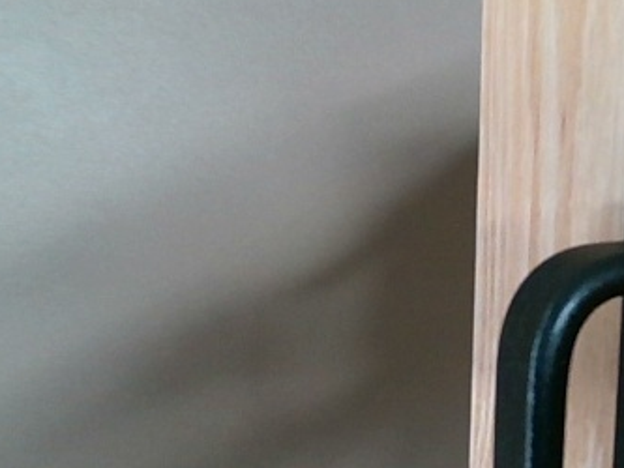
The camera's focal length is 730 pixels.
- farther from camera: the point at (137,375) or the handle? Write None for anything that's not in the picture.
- The point at (137,375).
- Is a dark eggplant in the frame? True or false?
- False.
